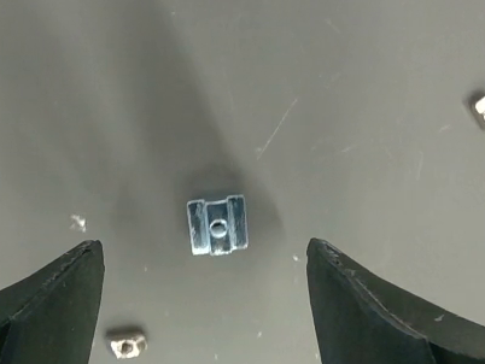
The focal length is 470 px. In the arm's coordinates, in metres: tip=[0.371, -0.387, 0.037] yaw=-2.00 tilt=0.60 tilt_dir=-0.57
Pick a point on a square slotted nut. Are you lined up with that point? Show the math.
Square slotted nut: at (217, 228)
Going straight down, the gripper lands at: (200, 235)
Gap right in the image ≈ 0.006 m
Gap up in the image ≈ 0.003 m
Image right, in the arm's axes = (cos(yaw), sin(yaw)) = (cos(-2.00), sin(-2.00)) = (-0.416, -0.909)
Image up, in the arm's axes = (-sin(yaw), cos(yaw)) = (0.909, -0.416)
Move = gap right × image right + gap up × image up = 0.006 × (-0.416, -0.909) + 0.003 × (0.909, -0.416) = (0.000, -0.007) m
Target = tip + move = (0.371, -0.387) + (0.000, -0.007) = (0.371, -0.394) m
Distance to move = √(0.000² + (-0.007)²) = 0.007 m
Lined up (within 0.02 m)? 0.007 < 0.02, so yes
